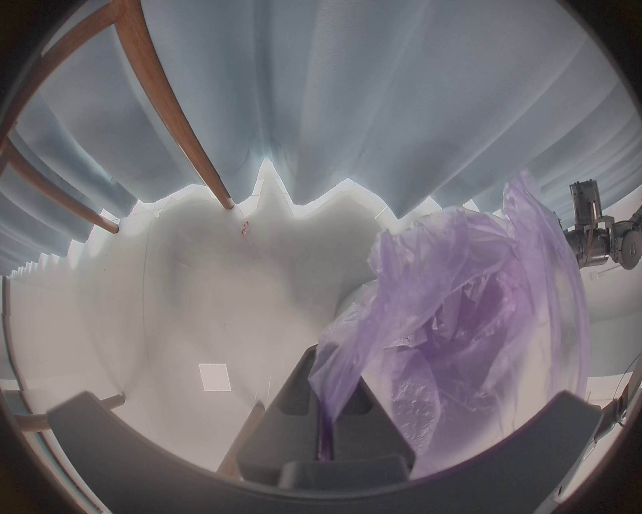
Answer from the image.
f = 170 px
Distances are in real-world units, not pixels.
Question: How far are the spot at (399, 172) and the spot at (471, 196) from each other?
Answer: Roughly 21.4 centimeters.

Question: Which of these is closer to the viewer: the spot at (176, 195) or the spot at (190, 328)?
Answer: The spot at (190, 328) is closer to the camera.

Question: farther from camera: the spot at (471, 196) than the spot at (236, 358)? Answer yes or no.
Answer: yes

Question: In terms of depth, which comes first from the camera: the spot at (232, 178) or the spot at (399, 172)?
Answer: The nearer one is the spot at (232, 178).

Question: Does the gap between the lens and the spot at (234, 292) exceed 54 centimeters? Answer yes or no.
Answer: no

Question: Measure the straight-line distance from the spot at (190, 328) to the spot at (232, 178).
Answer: Roughly 28.6 centimeters in a straight line.

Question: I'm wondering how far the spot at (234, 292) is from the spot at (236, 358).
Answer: My estimate is 12.3 centimeters.

